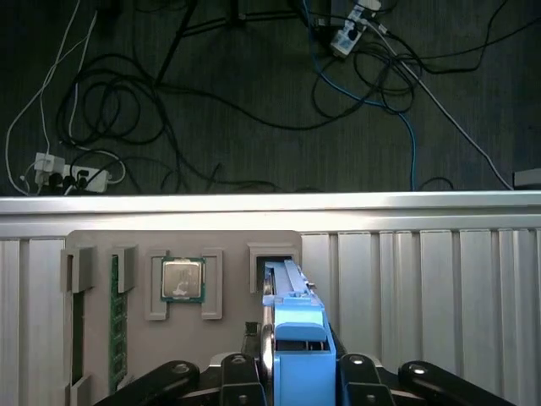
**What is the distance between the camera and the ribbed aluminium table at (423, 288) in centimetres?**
31.4 cm

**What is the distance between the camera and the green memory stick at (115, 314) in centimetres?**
27.0 cm

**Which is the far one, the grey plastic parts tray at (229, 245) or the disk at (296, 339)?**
the grey plastic parts tray

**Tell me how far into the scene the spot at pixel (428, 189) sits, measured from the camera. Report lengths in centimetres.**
117.1 cm

